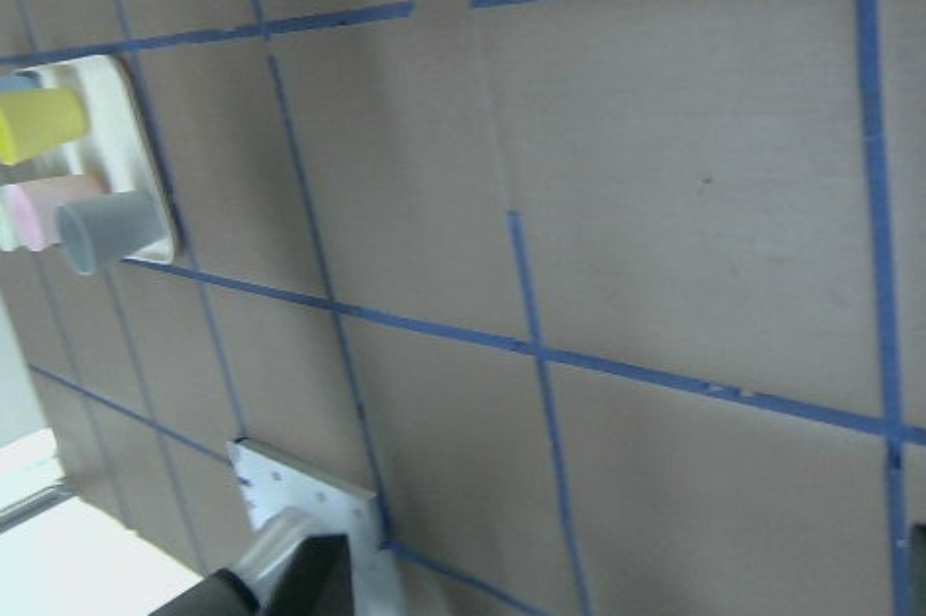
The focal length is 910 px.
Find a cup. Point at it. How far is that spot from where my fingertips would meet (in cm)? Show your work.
Where the fingertips would meet: pixel (624, 550), depth ≈ 16.0 cm
Cup: pixel (24, 122), depth ≈ 94.2 cm
Forward = object depth - fingertip depth = 94.2 - 16.0 = 78.2 cm
Right of the fingertips ≈ -56.3 cm
Down from the fingertips ≈ -16.0 cm
Total distance = sqrt(forward^2 + right^2 + down^2) = sqrt(78.2^2 + (-56.3)^2 + (-16.0)^2) = 97.7 cm
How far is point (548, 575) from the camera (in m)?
0.704
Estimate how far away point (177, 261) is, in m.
0.961
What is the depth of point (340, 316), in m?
0.782
